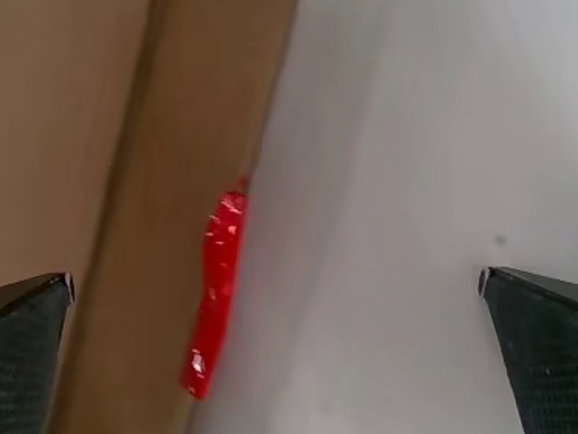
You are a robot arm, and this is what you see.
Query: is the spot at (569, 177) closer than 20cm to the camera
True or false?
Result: true
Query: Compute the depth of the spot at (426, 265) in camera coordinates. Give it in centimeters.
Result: about 11.8cm
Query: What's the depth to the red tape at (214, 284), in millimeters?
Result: about 131mm
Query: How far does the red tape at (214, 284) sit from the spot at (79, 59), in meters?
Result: about 0.065m
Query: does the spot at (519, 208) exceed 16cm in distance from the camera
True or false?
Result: false
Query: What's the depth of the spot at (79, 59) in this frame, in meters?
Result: about 0.147m
